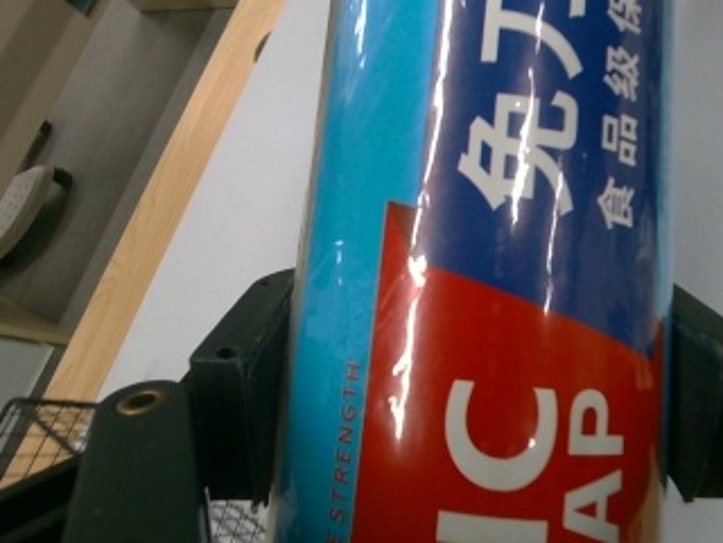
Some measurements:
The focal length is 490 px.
Question: the camera and the spot at 292,132 less than 20 cm apart? Yes or no?
Answer: No

Question: the camera and the spot at 545,446 less than 9 cm apart? Yes or no?
Answer: Yes

Question: the camera and the spot at 184,184 less than 67 cm apart? Yes or no?
Answer: Yes

Question: the camera and the spot at 118,69 less than 350 cm apart? Yes or no?
Answer: Yes

